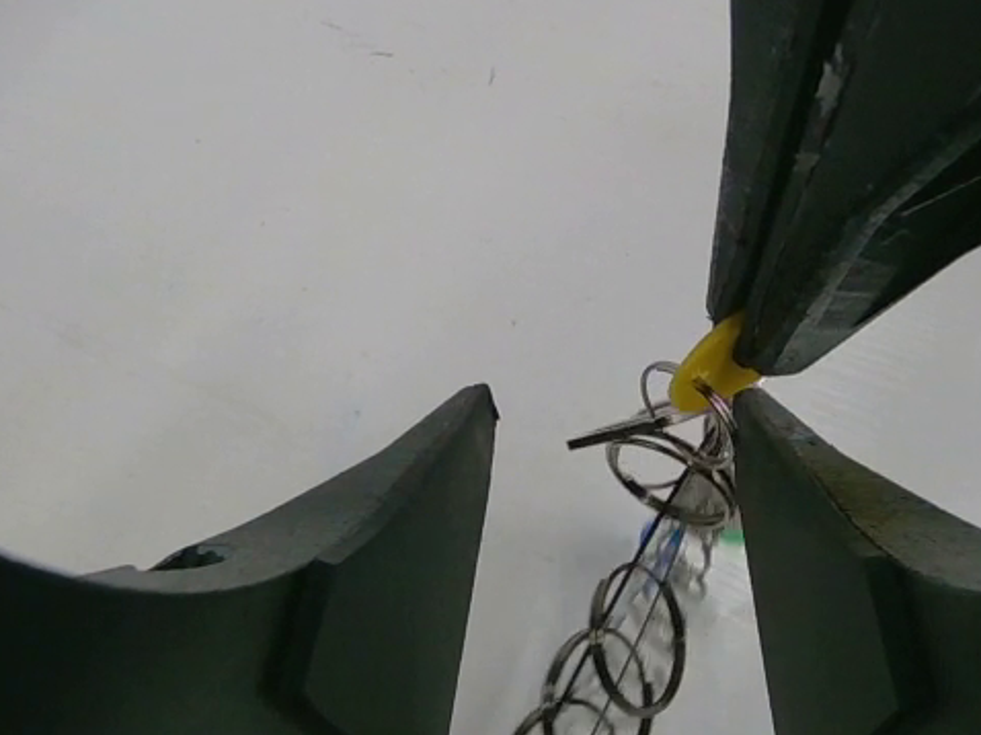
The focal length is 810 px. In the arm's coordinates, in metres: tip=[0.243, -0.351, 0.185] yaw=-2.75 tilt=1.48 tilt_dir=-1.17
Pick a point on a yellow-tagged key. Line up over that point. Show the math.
Yellow-tagged key: pixel (711, 366)
Spot straight below the gripper: (611, 634)
Offset right in the image ≈ 0.018 m
Offset up in the image ≈ -0.011 m (as if seen from straight overhead; perspective puts the point's pixel above the landing spot)
Image right, in the arm's axes = (cos(yaw), sin(yaw)) = (cos(-2.75), sin(-2.75)) = (-0.924, -0.382)
Image up, in the arm's axes = (-sin(yaw), cos(yaw)) = (0.382, -0.924)
Move = offset right · image right + offset up · image up = 0.018 · (-0.924, -0.382) + (-0.011) · (0.382, -0.924) = (-0.021, 0.003) m
New position = tip + move = (0.243, -0.351) + (-0.021, 0.003) = (0.222, -0.348) m
Distance to move = √((-0.021)² + 0.003²) = 0.021 m
Lined up before moving (within 0.02 m)? 0.021 ≥ 0.02, so no
